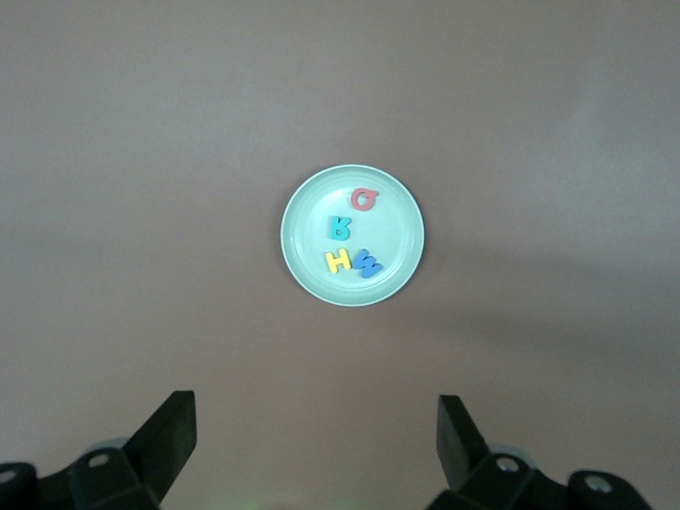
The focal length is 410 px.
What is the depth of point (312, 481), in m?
0.675
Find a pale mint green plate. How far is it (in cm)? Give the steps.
Location: (390, 231)
Opposite edges: (281, 235), (423, 235)
Size in pixels = 423 - 281 = 142 px
Real size: about 19.9 cm
Distance = focal length * real size / size in pixels = 410 * 19.9 / 142 = 57.5 cm
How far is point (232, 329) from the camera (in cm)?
63.6
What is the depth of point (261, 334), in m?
0.634
